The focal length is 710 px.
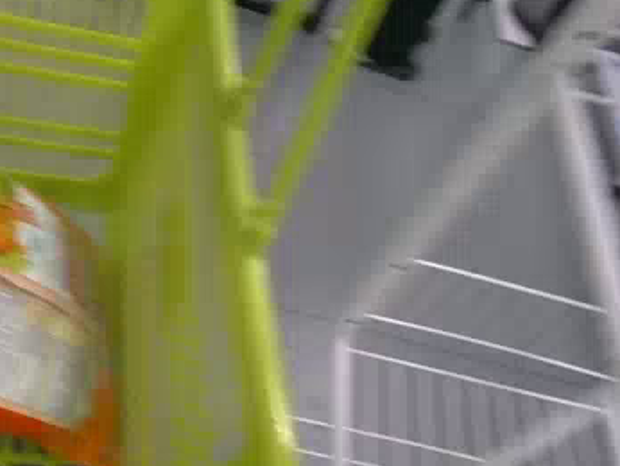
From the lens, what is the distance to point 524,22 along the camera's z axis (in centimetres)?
241.9

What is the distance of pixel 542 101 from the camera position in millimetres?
384

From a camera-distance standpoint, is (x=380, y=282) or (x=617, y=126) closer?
(x=380, y=282)

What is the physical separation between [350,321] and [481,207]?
52.28 inches

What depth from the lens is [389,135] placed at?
1839 mm

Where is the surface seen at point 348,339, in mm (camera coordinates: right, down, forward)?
(30, 86, 570)

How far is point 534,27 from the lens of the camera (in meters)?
2.41

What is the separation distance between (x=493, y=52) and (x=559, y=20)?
1.157 ft

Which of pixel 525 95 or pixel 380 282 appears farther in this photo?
pixel 380 282

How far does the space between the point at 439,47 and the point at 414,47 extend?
8.57 inches

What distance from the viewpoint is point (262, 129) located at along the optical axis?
5.376 feet

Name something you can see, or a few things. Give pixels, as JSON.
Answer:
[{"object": "basket", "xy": [258, 323]}]

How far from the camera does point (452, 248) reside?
169.9 cm

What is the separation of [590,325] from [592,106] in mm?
816

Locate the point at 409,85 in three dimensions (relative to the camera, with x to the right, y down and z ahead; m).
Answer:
(0.261, -0.396, 1.999)

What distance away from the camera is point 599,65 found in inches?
87.44

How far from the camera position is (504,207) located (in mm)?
1853

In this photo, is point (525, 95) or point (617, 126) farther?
point (617, 126)
